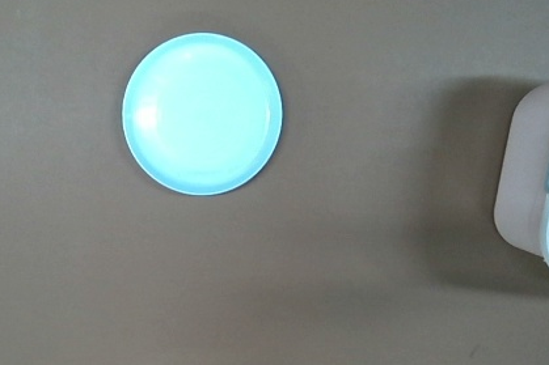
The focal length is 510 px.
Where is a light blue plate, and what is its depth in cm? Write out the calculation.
Position in the image: (203, 109)
Endpoints: (202, 33), (202, 194)
Span in pixels = 194 - 33 = 161 px
Real span ≈ 18.5 cm
Distance = focal length * real span / span in pixels = 510 * 18.5 / 161 = 58.6 cm
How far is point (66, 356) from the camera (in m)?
0.65
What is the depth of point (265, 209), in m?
0.62
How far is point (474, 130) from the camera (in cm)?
60.6
